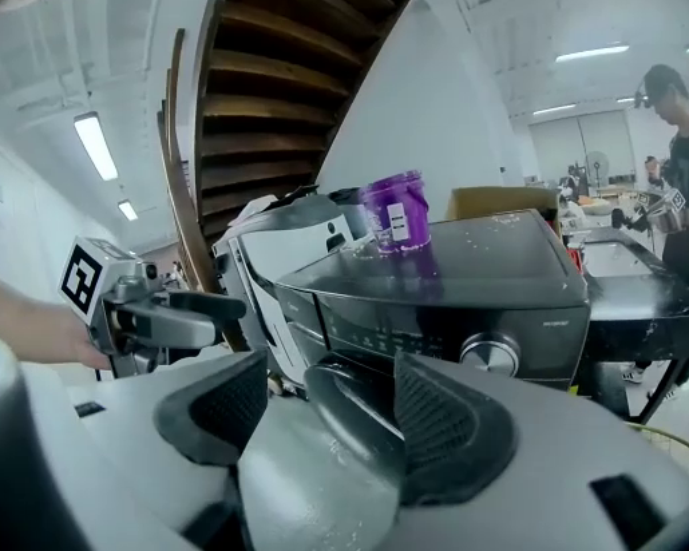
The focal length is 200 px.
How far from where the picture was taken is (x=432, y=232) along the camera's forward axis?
558mm

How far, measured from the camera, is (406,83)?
43.09 inches

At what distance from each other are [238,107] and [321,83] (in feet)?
2.11

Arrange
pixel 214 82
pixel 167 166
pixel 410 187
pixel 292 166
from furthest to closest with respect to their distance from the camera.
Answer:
pixel 292 166 → pixel 167 166 → pixel 214 82 → pixel 410 187

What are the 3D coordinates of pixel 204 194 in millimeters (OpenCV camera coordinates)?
(-1114, -630, 1314)

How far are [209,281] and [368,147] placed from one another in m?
1.75

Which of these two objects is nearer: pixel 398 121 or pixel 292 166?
pixel 398 121

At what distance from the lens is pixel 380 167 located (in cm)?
154.3

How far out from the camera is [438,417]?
6.6 cm

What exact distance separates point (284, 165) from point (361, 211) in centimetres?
98.8

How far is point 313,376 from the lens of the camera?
42.0 centimetres

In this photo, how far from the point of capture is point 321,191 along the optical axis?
2.03m

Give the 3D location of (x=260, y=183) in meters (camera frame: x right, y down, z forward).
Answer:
(-0.799, -0.867, 1.705)

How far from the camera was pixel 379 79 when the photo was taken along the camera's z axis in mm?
1156

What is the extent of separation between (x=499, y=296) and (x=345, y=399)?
0.31 metres

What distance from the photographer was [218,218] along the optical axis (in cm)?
161.3

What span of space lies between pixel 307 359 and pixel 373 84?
1.88 m

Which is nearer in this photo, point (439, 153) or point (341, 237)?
point (341, 237)

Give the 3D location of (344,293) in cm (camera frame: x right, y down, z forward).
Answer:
(0.0, 2.9, 32.4)

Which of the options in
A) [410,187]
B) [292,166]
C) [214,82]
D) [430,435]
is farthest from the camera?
[292,166]

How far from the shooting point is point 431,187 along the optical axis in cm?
140.6

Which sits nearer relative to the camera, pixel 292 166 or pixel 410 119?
pixel 410 119

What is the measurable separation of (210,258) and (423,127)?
6.465 ft
